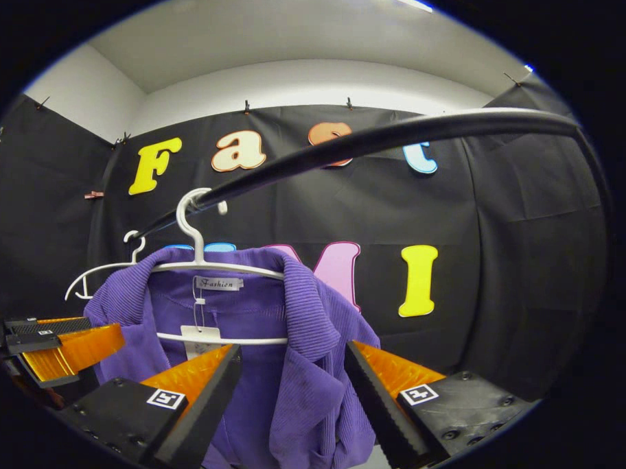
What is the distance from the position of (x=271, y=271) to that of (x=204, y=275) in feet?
0.25

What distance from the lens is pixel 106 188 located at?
2.296 ft

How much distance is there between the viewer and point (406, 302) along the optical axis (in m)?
0.69

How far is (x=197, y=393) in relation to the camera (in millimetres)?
65

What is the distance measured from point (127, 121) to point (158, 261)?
1.99 meters

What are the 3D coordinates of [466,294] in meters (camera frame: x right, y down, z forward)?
(0.638, 0.262, 0.704)

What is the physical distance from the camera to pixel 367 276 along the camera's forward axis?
0.70 meters

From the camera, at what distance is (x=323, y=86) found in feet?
4.03

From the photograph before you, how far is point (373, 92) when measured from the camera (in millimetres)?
1235

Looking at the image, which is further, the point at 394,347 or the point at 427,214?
the point at 427,214

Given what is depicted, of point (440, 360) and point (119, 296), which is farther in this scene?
point (440, 360)

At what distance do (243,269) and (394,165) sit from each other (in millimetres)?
798

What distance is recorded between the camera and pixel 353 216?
0.75 meters

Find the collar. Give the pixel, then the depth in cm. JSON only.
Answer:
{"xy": [300, 301], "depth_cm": 19.7}

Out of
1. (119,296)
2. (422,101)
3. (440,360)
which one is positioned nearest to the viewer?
(119,296)

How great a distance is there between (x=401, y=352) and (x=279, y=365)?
666 millimetres

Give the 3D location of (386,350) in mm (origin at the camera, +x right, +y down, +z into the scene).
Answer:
(274, 458, 649)

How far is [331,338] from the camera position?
192mm
